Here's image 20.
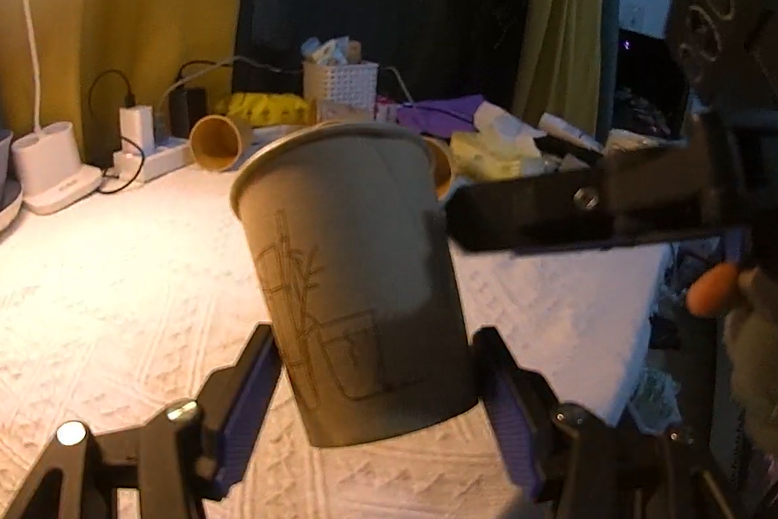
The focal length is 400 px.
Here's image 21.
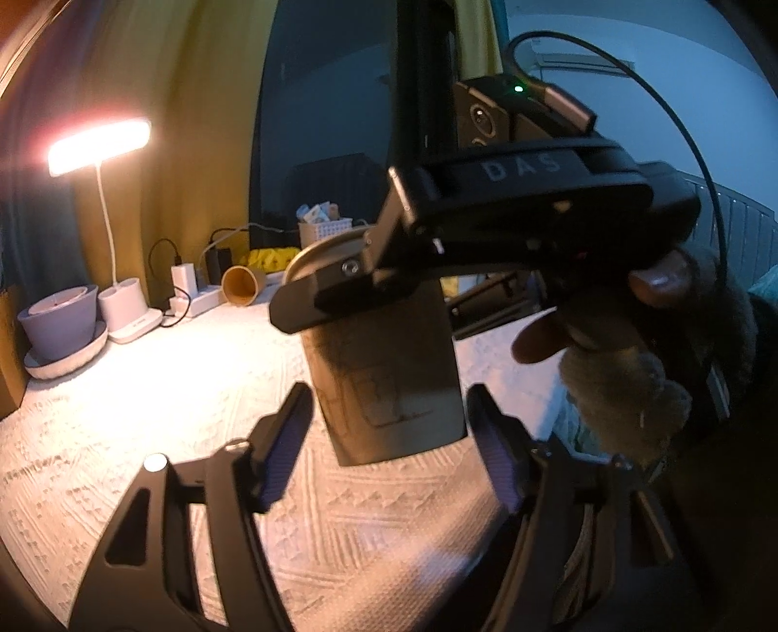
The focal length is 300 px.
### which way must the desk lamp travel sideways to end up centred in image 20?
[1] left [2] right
2

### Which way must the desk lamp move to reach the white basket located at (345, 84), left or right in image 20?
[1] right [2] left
1

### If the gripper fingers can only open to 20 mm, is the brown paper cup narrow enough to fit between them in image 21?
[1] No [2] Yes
1

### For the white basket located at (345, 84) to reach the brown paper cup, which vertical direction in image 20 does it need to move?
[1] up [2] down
2

